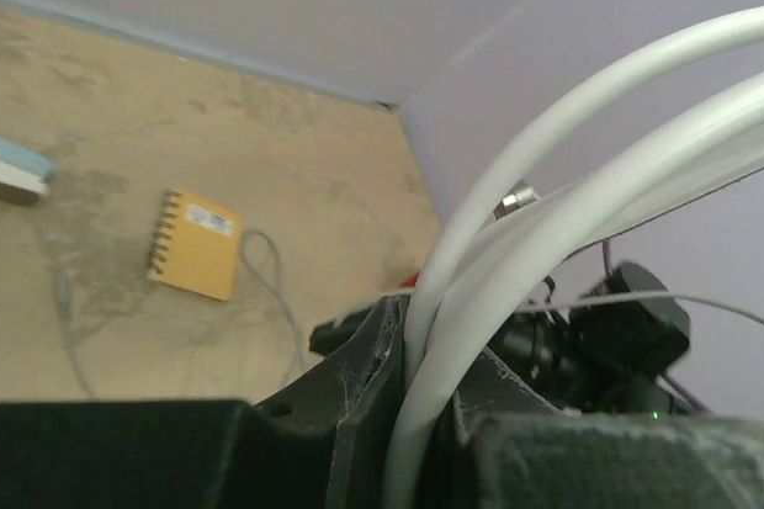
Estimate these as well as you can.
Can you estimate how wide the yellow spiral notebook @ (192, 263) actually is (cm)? 8.3 cm
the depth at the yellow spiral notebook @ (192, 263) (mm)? 519 mm
